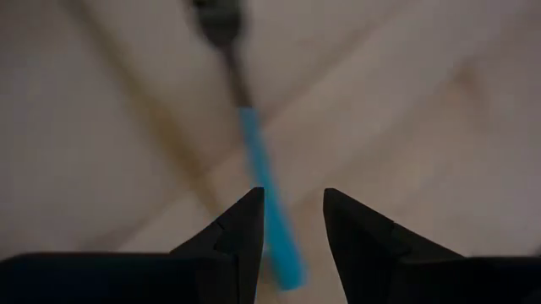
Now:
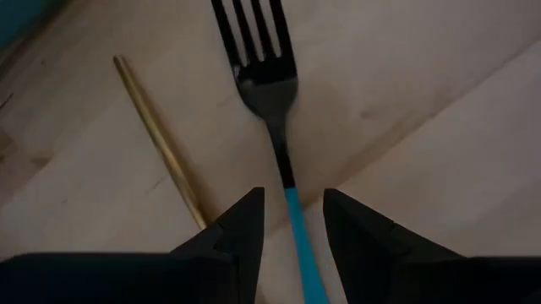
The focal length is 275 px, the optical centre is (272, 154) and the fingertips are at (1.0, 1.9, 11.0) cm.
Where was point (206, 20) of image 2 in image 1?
out of view
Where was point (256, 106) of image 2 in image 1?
[210, 33]
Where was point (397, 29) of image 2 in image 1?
out of view
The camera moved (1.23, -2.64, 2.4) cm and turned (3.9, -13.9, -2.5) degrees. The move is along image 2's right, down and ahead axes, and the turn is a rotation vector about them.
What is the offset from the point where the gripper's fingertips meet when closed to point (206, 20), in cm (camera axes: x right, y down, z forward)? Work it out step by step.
Match in image 1: out of view, so can't triangulate
Depth ≈ 11.3 cm
Right of the camera = (x − centre x) × depth ÷ focal length = (206 − 272) × 11.3 ÷ 275 = -2.7 cm
Down from the camera = (y − centre y) × depth ÷ focal length = (20 − 154) × 11.3 ÷ 275 = -5.5 cm
From the fingertips = (right, down, depth) − fingertips = (-2.7, -5.5, 11.3) − (1.0, 1.9, 11.0) = (-3.7, -7.4, 0.3) cm
Between the fingers? no
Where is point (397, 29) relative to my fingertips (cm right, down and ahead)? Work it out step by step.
Match in image 1: out of view, so can't triangulate
Depth ≈ 10.9 cm
Right of the camera = (x − centre x) × depth ÷ focal length = (397 − 272) × 10.9 ÷ 275 = 5.0 cm
Down from the camera = (y − centre y) × depth ÷ focal length = (29 − 154) × 10.9 ÷ 275 = -5.0 cm
From the fingertips = (right, down, depth) − fingertips = (5.0, -5.0, 10.9) − (1.0, 1.9, 11.0) = (4.0, -6.9, -0.1) cm
Between the fingers? no
